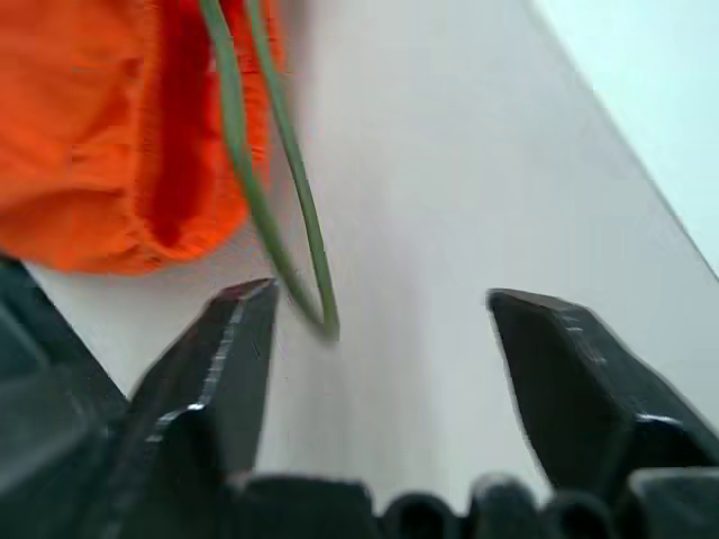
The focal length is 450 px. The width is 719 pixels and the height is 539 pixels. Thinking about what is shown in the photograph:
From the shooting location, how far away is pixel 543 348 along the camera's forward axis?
0.08 meters

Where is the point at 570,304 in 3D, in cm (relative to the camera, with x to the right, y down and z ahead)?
(3.8, 0.6, 7.8)

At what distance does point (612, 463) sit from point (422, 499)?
0.089 feet

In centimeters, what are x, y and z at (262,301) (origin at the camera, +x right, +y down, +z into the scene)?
(-1.8, 0.7, 8.6)

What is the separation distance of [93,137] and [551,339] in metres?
0.23

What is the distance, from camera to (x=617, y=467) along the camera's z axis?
0.06m

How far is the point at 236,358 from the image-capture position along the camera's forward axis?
0.226 ft

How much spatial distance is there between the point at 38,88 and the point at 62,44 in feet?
0.08

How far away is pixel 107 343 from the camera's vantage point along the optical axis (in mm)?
216

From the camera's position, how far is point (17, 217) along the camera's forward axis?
0.682ft

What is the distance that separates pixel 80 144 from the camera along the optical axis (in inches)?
8.52

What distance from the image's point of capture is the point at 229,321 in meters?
0.07

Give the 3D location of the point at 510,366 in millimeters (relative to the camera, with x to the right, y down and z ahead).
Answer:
(32, 21, 92)

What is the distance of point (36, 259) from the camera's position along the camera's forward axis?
21.1 cm

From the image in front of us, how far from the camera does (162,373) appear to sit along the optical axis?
0.06 m

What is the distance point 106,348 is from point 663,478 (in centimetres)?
22.6
